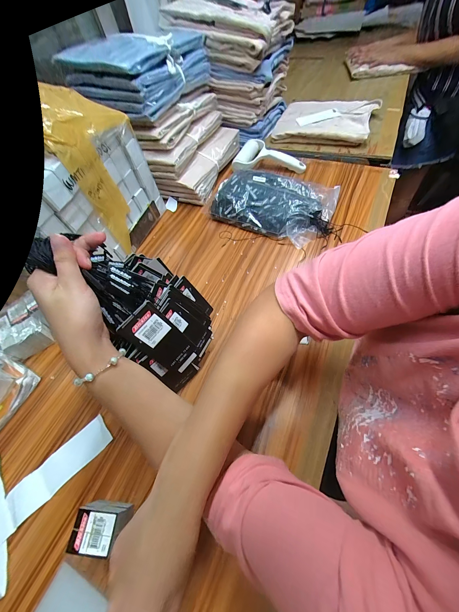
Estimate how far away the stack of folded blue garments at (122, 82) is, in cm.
51.7
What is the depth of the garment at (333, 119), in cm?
66.5
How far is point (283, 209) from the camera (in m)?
0.501
